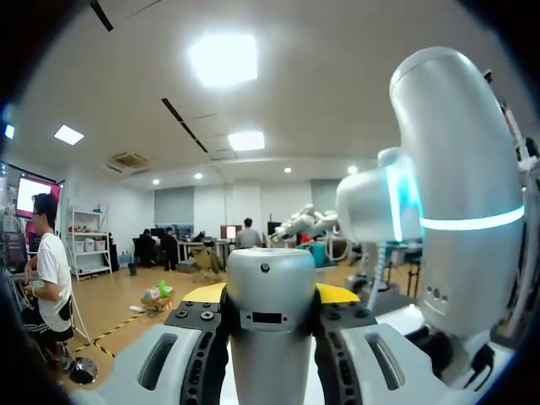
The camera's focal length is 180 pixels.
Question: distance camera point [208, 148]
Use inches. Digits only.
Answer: 124.2

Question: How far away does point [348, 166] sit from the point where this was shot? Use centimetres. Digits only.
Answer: 431.7

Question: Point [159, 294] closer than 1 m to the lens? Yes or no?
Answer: No

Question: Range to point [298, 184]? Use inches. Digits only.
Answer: 191.0

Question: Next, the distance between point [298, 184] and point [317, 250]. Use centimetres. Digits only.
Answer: 362.9

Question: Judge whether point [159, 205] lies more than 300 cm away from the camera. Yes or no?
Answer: Yes

